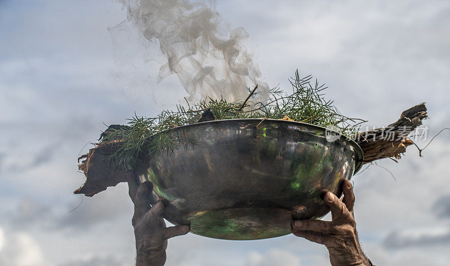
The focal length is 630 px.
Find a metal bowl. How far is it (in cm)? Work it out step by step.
Pixel: (250, 176)
Edge pixels: (140, 181), (361, 164)
Size in pixels = √((361 - 140)² + (181 - 164)²) = 222 px
Actual size ≈ 36.0 cm
Distance from the camera = focal length × actual size / size in pixels = 630 × 36.0 / 222 = 102.2 cm
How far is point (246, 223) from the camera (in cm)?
107.8
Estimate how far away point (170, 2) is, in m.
1.38
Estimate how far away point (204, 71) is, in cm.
142.0
